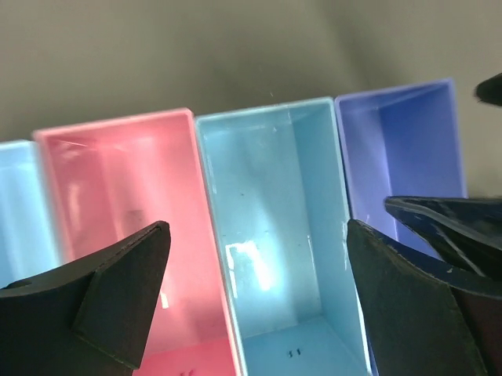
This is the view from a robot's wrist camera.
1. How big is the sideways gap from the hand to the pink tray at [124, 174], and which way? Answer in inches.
For the pink tray at [124, 174]: 3.8 in left.
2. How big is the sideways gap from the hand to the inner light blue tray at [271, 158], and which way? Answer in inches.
For the inner light blue tray at [271, 158]: 0.4 in right.
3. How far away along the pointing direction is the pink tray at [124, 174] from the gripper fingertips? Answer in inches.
Roughly 2.6 in.
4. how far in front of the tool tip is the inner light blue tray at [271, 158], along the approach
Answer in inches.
Approx. 3.4 in.
